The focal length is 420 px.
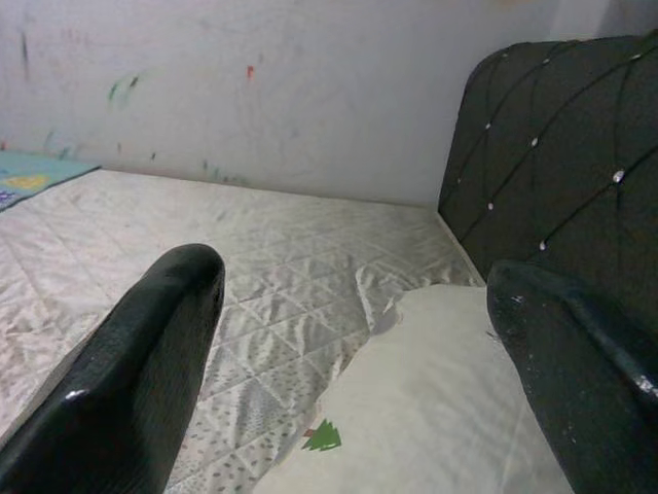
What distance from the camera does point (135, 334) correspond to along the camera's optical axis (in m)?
0.06

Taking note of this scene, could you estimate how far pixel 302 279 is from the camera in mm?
938

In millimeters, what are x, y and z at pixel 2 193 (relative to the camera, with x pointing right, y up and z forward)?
(-904, 142, 1143)

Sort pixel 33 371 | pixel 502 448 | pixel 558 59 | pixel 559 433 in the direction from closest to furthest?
pixel 559 433, pixel 502 448, pixel 33 371, pixel 558 59

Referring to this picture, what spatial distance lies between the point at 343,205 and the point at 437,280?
508 millimetres

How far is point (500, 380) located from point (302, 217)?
890 mm

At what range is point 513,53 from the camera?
111.8cm

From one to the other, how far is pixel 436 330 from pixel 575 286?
483 mm

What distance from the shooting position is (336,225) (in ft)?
4.07

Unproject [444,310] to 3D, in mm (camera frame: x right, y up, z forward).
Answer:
(161, -93, 605)

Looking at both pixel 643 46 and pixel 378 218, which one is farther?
pixel 378 218

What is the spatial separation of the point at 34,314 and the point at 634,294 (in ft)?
3.06

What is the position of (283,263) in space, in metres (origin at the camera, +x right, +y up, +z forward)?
(-0.117, -0.042, 0.987)

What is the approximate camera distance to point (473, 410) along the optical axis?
1.355ft

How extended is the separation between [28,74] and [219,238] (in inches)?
36.70

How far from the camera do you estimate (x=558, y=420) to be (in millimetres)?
77

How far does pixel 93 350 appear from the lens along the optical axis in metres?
0.06

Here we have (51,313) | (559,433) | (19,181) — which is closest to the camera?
(559,433)

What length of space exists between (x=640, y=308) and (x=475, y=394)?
11.82 inches

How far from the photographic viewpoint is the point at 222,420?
1.852ft

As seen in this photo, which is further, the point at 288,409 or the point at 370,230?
the point at 370,230

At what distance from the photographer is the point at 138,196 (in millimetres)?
1260

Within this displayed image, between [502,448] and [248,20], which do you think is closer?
[502,448]
